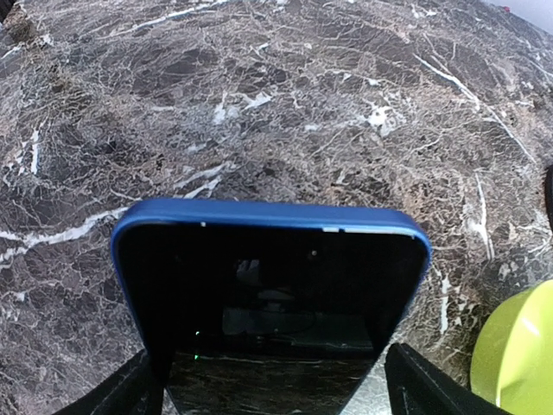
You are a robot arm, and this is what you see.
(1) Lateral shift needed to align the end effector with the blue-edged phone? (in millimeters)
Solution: Left by 3 mm.
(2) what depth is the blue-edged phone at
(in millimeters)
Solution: Approx. 67 mm.
